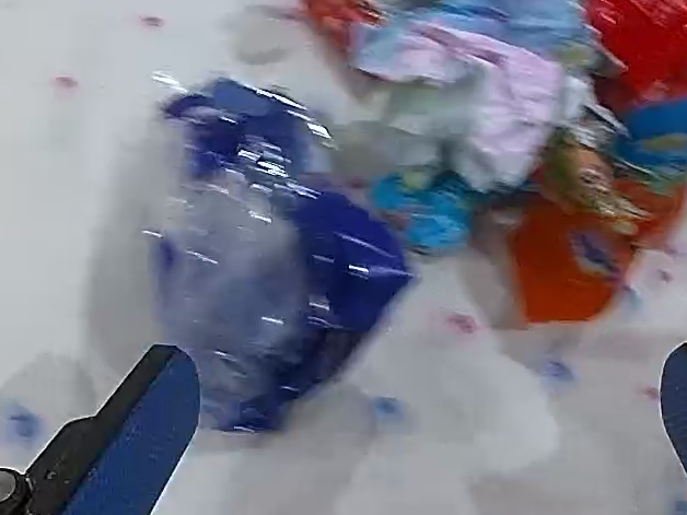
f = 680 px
Width of the crumpled blue wrapper greater than 3.6 centimetres? Answer in JSON. Answer: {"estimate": true}
